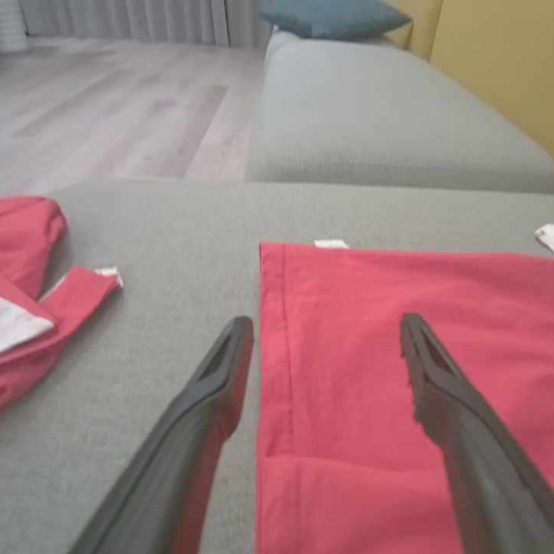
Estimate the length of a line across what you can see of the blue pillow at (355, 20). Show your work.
Actual size ≈ 60.5 cm
Endpoints: (266, 20), (411, 20)
Size in the image = 411 - 266 = 145 px
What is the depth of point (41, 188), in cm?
111.5
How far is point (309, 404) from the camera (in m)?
0.202
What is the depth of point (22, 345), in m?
0.208
